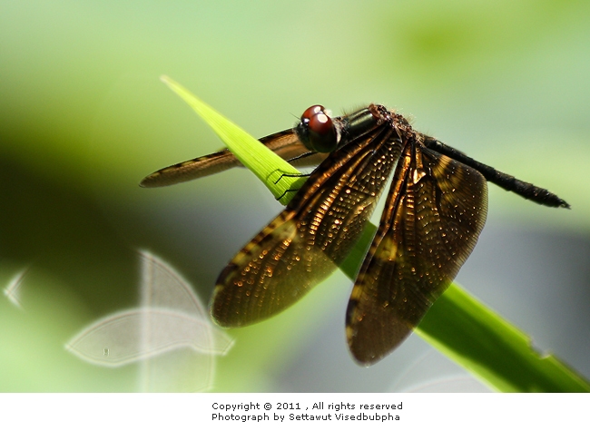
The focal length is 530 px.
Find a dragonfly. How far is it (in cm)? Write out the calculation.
Position in the image: (343, 212)
Opposite edges: (220, 274), (554, 194)
Apparent size = √((554 - 220)² + (274 - 194)²) = 343 px
Real size ≈ 4.0 cm
Distance = focal length × real size / apparent size = 530 × 4.0 / 343 = 6.2 cm
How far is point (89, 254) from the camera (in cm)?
8.3
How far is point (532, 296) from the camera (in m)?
0.089
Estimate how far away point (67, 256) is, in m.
0.082
